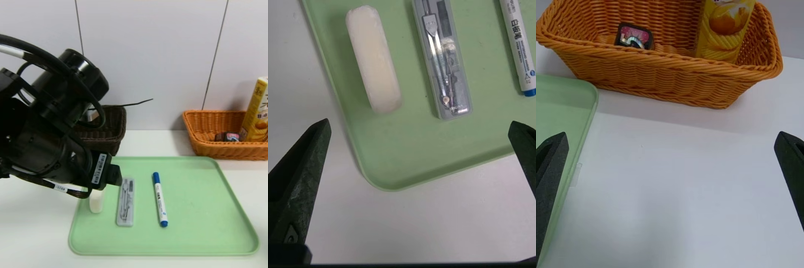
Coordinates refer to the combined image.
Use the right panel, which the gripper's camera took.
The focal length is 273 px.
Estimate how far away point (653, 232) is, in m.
0.266
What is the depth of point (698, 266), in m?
0.249
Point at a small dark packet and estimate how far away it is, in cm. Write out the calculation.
Location: (633, 36)
Opposite edges: (617, 33), (652, 38)
Span in pixels = √((652 - 617)² + (38 - 33)²) = 35 px
Actual span ≈ 4.3 cm
Depth = focal length × actual span / span in pixels = 273 × 4.3 / 35 = 33.5 cm
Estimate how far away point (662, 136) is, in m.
0.343
